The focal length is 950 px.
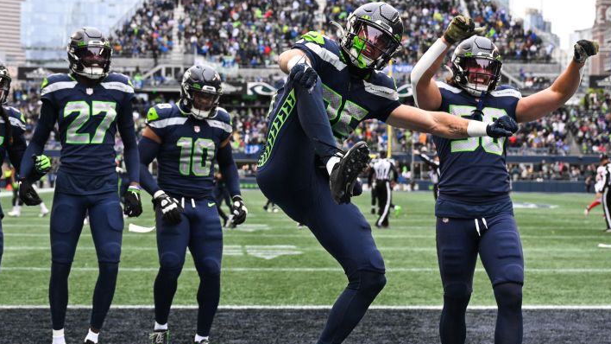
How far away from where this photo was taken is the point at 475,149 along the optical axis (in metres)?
5.32

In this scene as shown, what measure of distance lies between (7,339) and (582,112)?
46925 millimetres

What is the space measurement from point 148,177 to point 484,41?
8.47 ft

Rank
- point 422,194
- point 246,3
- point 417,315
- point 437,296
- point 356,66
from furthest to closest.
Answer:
1. point 246,3
2. point 422,194
3. point 437,296
4. point 417,315
5. point 356,66

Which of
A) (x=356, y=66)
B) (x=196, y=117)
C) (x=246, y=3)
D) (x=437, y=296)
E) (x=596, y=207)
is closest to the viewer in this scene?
(x=356, y=66)

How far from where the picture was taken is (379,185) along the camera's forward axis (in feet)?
67.8

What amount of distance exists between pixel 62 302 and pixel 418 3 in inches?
1899

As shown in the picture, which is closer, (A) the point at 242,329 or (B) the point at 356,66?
(B) the point at 356,66

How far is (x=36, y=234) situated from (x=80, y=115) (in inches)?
476

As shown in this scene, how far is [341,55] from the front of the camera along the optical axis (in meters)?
4.80

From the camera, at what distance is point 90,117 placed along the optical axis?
6074 millimetres

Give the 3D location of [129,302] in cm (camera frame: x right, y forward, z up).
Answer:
(-172, 913, -127)

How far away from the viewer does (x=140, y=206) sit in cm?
642

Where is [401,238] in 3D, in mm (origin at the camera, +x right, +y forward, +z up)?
(1746, 17455, -1222)

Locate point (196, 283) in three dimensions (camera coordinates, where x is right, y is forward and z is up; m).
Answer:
(-1.27, 10.93, -1.30)

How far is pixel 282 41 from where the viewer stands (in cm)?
5068

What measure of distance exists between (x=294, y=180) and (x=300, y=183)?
0.12 ft

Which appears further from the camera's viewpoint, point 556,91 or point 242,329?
point 242,329

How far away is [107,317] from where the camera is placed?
8.10 m

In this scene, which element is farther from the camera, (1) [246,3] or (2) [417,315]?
(1) [246,3]

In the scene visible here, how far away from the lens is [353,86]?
4805 millimetres

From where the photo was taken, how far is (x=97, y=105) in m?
6.08

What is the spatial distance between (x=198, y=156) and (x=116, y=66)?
45098 millimetres
